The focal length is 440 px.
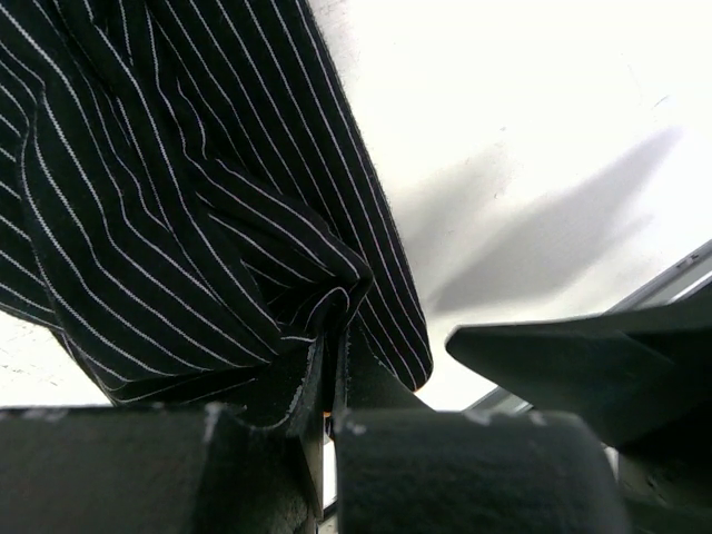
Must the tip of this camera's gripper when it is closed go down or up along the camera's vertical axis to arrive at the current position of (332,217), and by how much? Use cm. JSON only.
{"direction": "up", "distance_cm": 3.4}

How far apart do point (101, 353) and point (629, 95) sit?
0.681ft

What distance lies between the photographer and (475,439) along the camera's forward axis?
0.03 metres

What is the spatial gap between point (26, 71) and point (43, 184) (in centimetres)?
2.2

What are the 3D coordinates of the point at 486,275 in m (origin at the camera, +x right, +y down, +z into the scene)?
(0.059, 0.001, 0.194)

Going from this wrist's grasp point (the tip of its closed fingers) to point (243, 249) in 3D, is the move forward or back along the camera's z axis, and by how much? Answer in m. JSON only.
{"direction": "back", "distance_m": 0.029}

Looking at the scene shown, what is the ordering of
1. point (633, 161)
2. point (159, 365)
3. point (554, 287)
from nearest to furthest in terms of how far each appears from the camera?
point (159, 365)
point (633, 161)
point (554, 287)

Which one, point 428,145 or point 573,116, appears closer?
point 428,145

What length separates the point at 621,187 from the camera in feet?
0.66

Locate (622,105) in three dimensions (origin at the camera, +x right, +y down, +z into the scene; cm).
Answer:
(10.9, -6.8, 17.5)

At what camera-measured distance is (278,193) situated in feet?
0.40

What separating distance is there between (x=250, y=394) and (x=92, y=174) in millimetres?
63

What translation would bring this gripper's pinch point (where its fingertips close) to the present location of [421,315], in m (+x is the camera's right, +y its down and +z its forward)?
(0.031, -0.001, 0.018)

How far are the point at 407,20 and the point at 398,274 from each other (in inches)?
3.08

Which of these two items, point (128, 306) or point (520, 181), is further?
point (520, 181)

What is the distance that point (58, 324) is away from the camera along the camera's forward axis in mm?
114

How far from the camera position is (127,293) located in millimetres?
111

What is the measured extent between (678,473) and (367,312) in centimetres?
10.9

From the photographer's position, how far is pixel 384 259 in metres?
0.15

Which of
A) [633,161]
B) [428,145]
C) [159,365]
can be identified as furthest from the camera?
[633,161]

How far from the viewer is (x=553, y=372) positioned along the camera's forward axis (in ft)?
0.52

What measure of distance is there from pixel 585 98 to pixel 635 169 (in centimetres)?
5.8

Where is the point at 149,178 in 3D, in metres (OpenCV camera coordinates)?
(-0.051, -0.023, 0.109)

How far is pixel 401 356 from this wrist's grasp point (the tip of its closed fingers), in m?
0.04

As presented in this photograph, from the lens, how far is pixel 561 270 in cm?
21.7

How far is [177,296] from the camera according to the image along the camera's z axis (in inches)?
4.51

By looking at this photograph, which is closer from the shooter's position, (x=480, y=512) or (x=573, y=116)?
(x=480, y=512)
